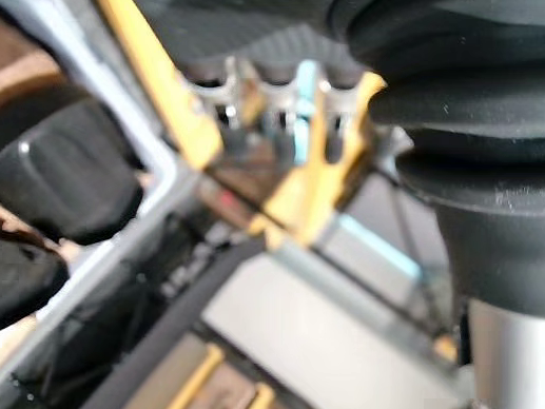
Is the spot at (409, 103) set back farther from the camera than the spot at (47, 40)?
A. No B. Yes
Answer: A. No
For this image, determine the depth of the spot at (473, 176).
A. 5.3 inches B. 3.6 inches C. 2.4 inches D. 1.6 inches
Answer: C. 2.4 inches
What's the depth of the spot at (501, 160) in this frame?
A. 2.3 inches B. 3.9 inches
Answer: A. 2.3 inches
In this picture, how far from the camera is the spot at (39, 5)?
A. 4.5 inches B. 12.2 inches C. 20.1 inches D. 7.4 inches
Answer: B. 12.2 inches
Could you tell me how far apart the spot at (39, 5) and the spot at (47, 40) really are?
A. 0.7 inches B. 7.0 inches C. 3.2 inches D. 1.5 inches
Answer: D. 1.5 inches
